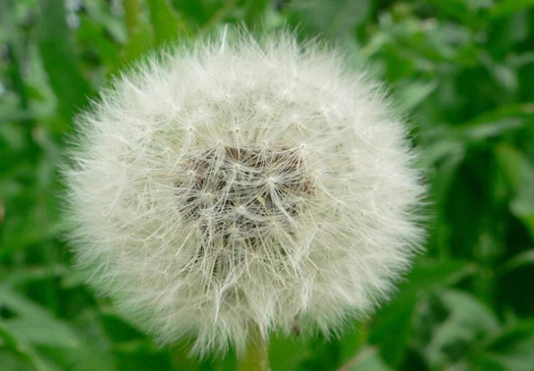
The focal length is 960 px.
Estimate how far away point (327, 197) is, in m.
0.118
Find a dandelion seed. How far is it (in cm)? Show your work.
Position in the image: (244, 193)
Edges: (68, 196), (421, 190)
Apparent span = √((421 - 68)² + (196 - 190)²) = 353 px
Actual span ≈ 4.4 cm
Distance = focal length · actual span / apparent span = 960 · 4.4 / 353 = 12.0 cm
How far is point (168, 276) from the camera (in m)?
0.116
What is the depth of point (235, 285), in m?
0.115
